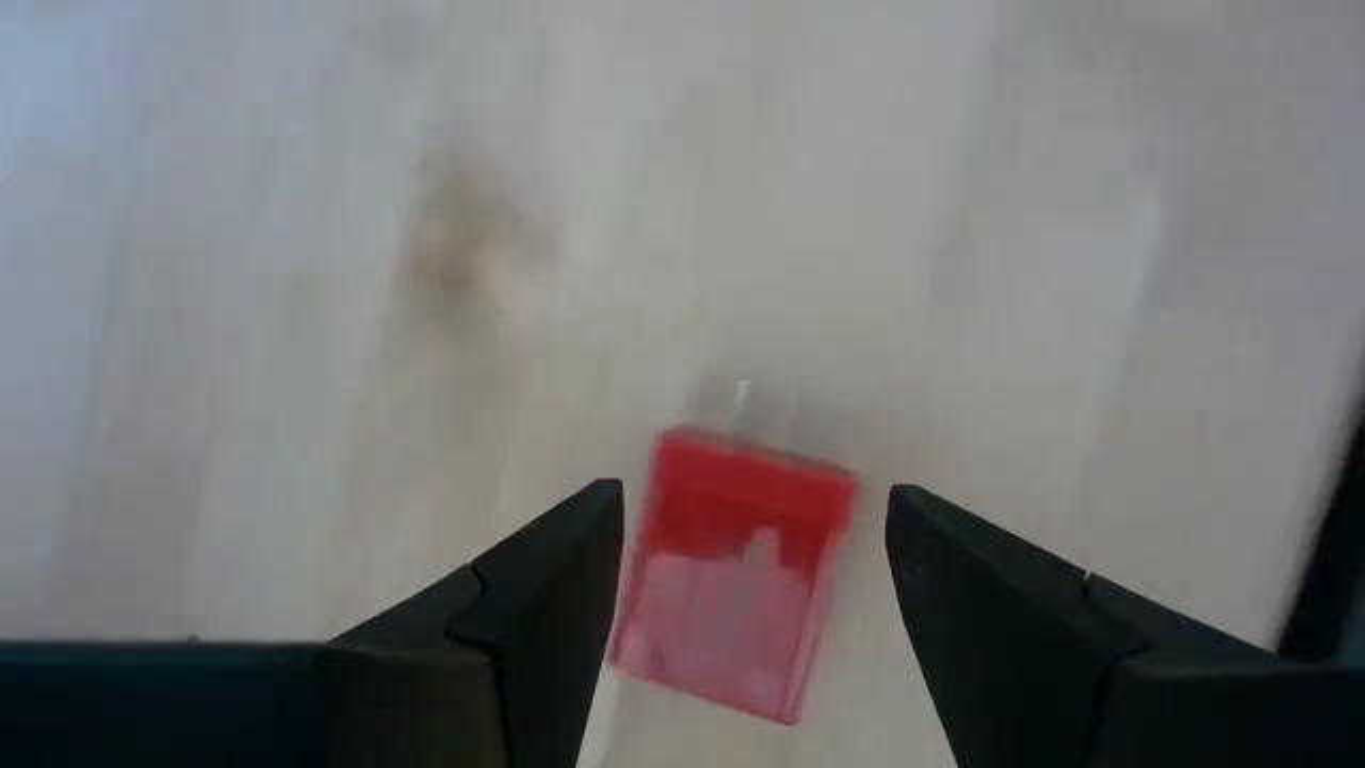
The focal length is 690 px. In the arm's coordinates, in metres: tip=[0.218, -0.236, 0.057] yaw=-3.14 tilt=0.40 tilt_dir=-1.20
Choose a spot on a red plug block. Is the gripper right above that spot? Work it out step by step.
Red plug block: pixel (747, 504)
Where the gripper would land: (764, 481)
Offset right in the image ≈ -0.004 m
Offset up in the image ≈ -0.005 m
Image right, in the arm's axes = (cos(yaw), sin(yaw)) = (cos(-3.14), sin(-3.14)) = (-1.000, -0.002)
Image up, in the arm's axes = (-sin(yaw), cos(yaw)) = (0.002, -1.000)
Move = offset right × image right + offset up × image up = -0.004 × (-1.000, -0.002) + (-0.005) × (0.002, -1.000) = (0.004, 0.005) m
Goal = tip + move = (0.218, -0.236) + (0.004, 0.005) = (0.222, -0.231) m
Distance to move = √(0.004² + 0.005²) = 0.006 m
Lined up (within 0.02 m)? 0.006 < 0.02, so yes
